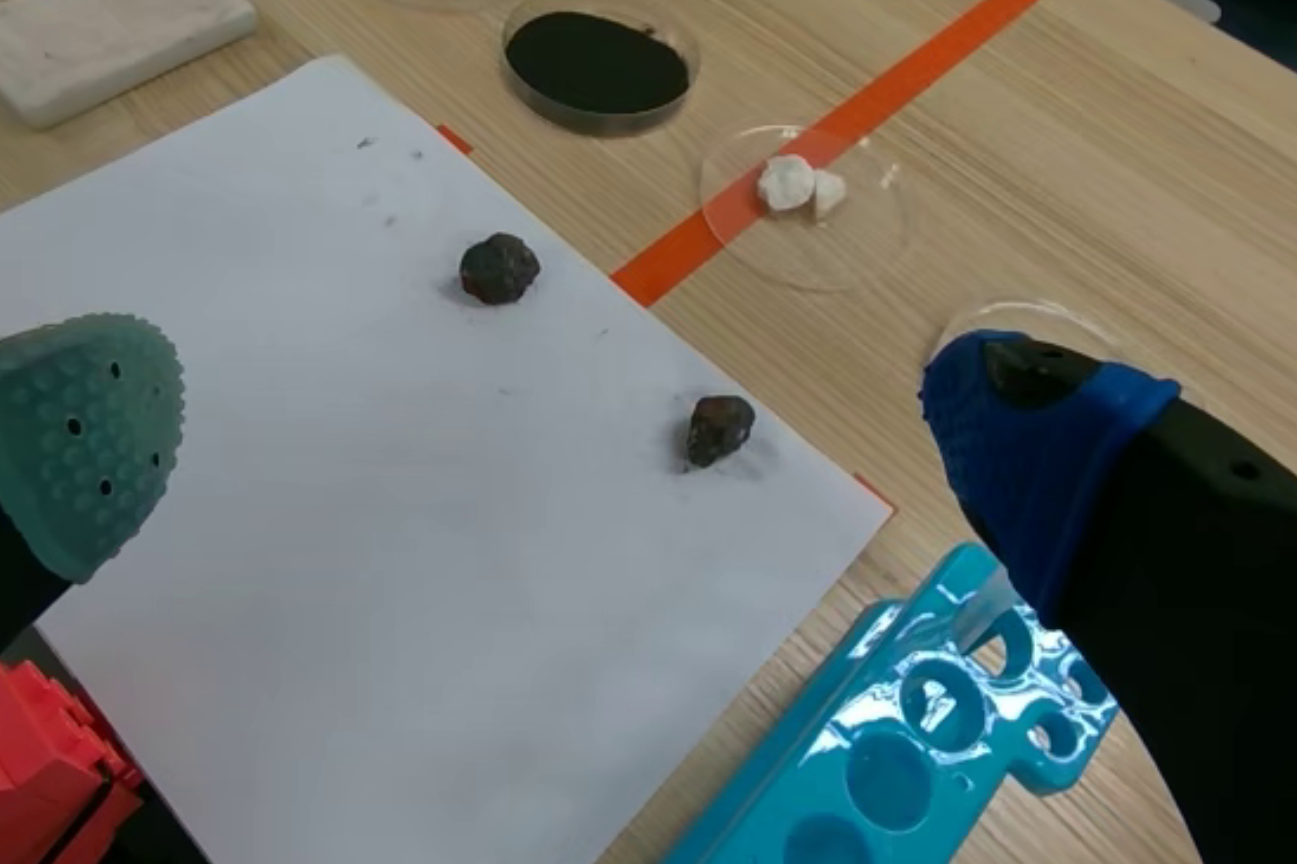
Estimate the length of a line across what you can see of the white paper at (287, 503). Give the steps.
True size ≈ 21.3 cm
Edge pixels: (107, 713), (534, 218)
Size in pixels = √((534 - 107)² + (713 - 218)²) = 654 px
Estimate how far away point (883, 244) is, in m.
0.383
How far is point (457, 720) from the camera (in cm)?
25.8
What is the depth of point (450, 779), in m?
0.250
